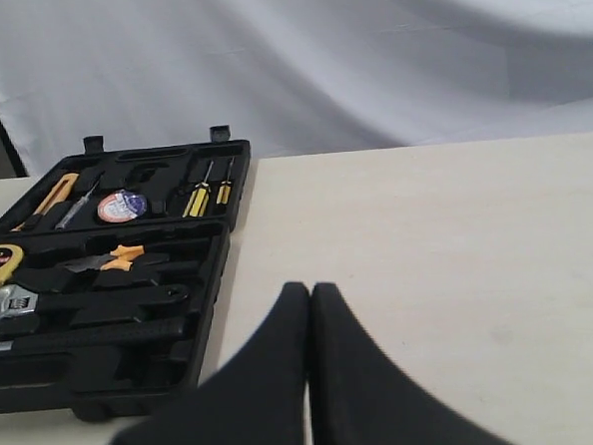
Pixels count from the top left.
nearer the camera? the spot at (216, 343) or the spot at (416, 207)
Answer:
The spot at (216, 343)
nearer the camera? the spot at (513, 100) or the spot at (538, 155)
Answer:
The spot at (538, 155)
nearer the camera? the spot at (398, 396) or the spot at (527, 398)
Answer:
The spot at (398, 396)
Need depth of the spot at (385, 164) from the camera.
Answer:
Approx. 64.2 centimeters
Q: distance between the spot at (513, 100) and the spot at (216, 343)?
Answer:
Approx. 98.0 centimeters
